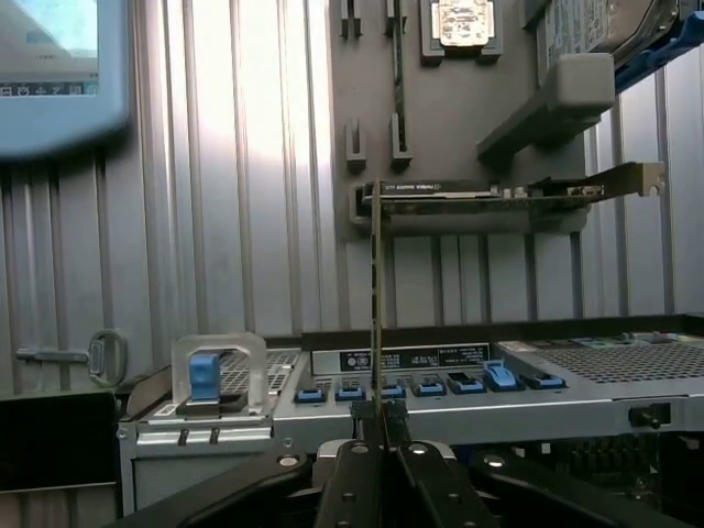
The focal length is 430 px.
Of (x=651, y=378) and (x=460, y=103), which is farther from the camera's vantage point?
(x=460, y=103)

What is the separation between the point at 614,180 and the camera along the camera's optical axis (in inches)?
10.58

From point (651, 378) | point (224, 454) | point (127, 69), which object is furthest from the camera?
point (127, 69)

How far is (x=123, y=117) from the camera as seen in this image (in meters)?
0.33

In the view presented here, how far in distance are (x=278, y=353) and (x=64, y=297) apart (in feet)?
0.61

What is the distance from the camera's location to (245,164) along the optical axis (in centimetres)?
36.1

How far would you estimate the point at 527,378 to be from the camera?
22.7 cm

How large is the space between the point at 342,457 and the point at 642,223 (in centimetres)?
37.4

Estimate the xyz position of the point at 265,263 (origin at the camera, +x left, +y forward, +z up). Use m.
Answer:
(0.071, 0.361, 0.005)

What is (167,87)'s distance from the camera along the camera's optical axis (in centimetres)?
36.1

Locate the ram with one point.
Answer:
(376, 297)

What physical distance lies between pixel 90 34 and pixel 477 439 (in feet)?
1.27

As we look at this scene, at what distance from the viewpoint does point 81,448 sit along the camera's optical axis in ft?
1.14

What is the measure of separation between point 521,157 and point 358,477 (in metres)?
0.33

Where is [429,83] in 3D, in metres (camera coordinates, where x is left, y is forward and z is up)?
(-0.065, 0.356, 0.154)

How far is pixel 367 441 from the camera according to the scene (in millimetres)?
112

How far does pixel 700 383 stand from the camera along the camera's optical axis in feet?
0.70

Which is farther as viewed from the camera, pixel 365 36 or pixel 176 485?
pixel 365 36
